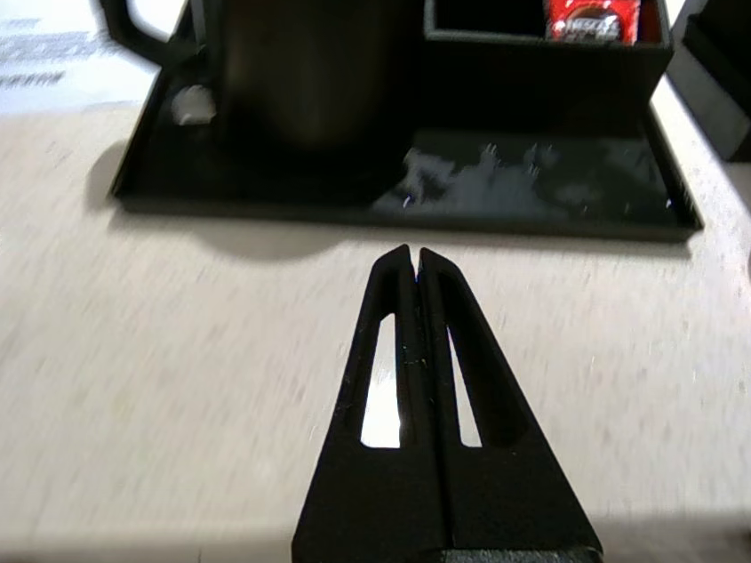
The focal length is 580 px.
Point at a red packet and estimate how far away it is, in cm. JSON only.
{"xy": [595, 18], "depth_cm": 41.0}
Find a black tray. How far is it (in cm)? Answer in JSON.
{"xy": [587, 182], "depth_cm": 38.1}
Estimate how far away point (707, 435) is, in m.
0.294
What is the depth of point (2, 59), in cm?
43.5
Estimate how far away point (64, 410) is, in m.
0.288
